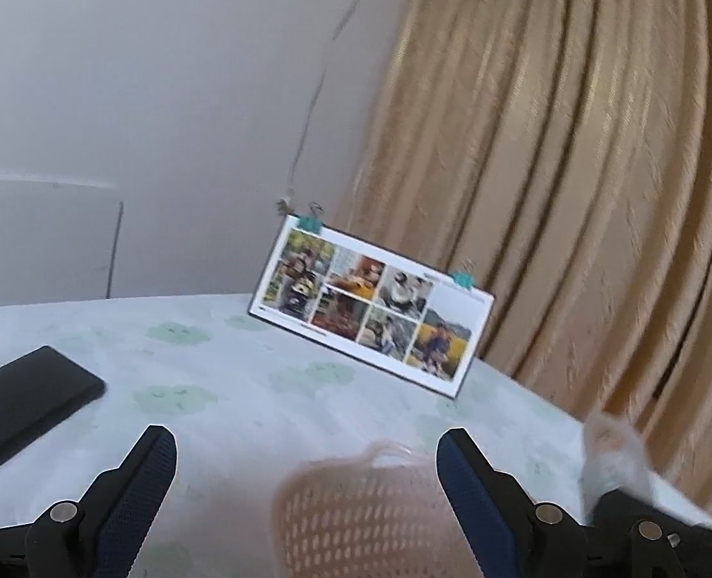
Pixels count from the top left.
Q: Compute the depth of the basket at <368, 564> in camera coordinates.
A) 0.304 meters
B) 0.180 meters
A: B) 0.180 meters
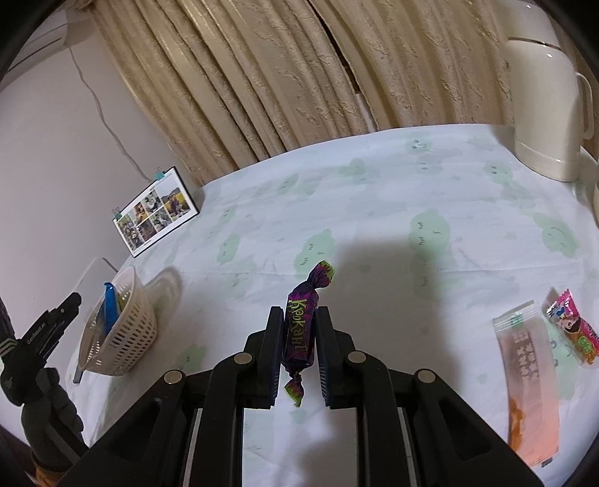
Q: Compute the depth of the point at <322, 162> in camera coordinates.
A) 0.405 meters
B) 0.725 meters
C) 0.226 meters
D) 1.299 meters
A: A) 0.405 meters
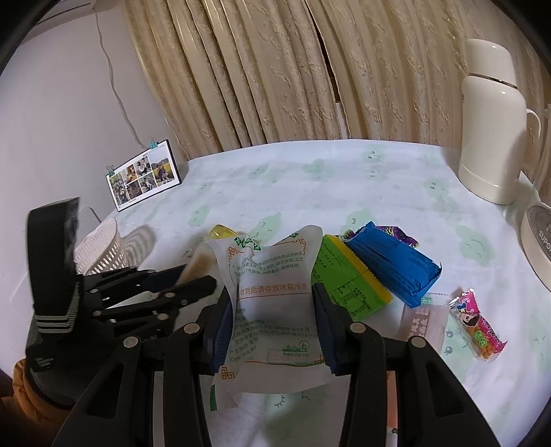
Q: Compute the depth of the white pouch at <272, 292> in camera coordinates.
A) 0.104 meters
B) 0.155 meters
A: A) 0.104 meters
